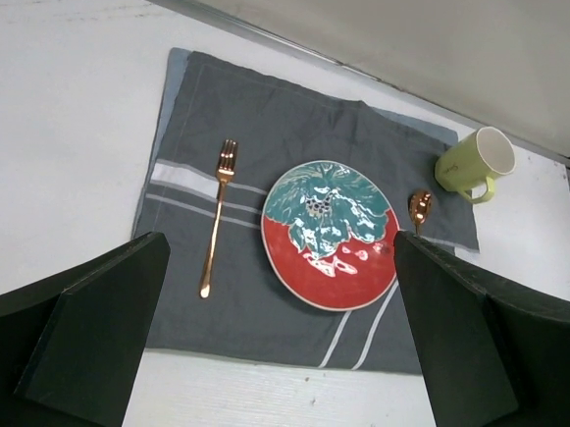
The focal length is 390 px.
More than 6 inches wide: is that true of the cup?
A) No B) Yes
A)
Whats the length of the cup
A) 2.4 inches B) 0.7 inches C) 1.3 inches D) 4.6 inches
D)
